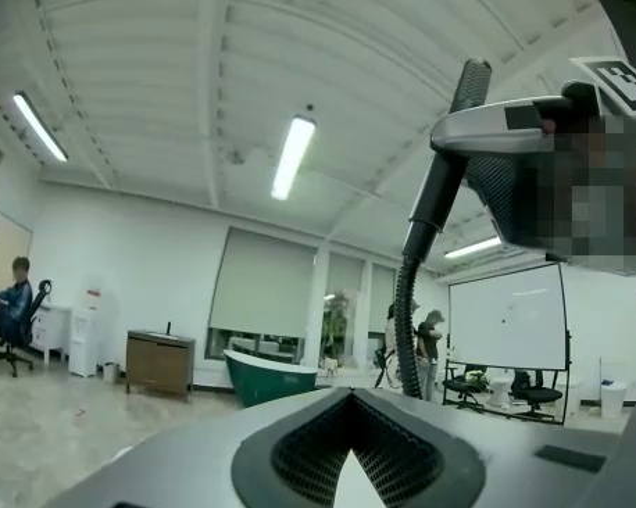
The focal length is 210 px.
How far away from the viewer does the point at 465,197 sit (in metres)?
2.315

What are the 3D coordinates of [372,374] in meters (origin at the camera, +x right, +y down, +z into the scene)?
(0.978, 2.210, 3.350)

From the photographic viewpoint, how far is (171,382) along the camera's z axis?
1.888m

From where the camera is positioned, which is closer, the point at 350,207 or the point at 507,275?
the point at 507,275

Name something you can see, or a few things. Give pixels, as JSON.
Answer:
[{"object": "hose", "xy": [421, 254]}]

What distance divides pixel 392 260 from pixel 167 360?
420.3 cm

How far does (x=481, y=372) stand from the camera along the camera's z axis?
200.8cm

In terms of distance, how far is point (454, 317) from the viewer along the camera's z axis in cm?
186.8

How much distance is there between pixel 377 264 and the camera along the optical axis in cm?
412.9

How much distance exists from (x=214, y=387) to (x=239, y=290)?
4.873 feet

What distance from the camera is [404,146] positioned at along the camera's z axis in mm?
1891

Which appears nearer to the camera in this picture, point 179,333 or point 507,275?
point 507,275

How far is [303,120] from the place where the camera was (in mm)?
1491

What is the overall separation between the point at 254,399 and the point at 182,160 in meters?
3.052

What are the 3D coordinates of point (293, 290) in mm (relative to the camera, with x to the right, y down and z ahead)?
(-412, 606, 3456)

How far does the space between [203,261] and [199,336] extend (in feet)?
3.604

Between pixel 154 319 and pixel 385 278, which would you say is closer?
pixel 154 319

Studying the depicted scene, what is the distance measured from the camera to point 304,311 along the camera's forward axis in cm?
342.4
